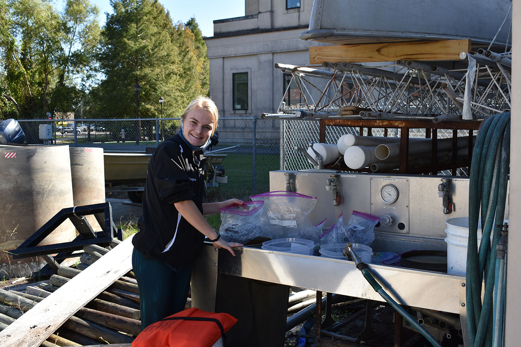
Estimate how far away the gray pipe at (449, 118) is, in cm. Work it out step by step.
Opposite edges: (432, 119), (461, 116)
True size: about 20.6 cm
Size in the image = sqrt((461 - 432)^2 + (119 - 116)^2) = 29 px
Focal length: about 460 px
Distance from the camera = focal length * true size / size in the image = 460 * 20.6 / 29 = 326.8 cm
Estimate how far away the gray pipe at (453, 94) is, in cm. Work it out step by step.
Opposite edges: (442, 82), (462, 108)
True size: about 26.0 cm
Size in the image = sqrt((462 - 442)^2 + (108 - 82)^2) = 33 px
Distance from the camera = focal length * true size / size in the image = 460 * 26.0 / 33 = 362.4 cm
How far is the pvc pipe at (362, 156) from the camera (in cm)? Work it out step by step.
Opposite edges: (344, 160), (380, 160)
True size: about 25.7 cm
Size in the image = 380 - 344 = 36 px
Distance from the camera = focal length * true size / size in the image = 460 * 25.7 / 36 = 328.4 cm
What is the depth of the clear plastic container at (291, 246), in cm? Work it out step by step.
Opposite edges: (263, 242), (313, 247)
True size: about 30.4 cm
Size in the image = sqrt((313 - 263)^2 + (247 - 242)^2) = 50 px
Distance from the camera = focal length * true size / size in the image = 460 * 30.4 / 50 = 279.7 cm
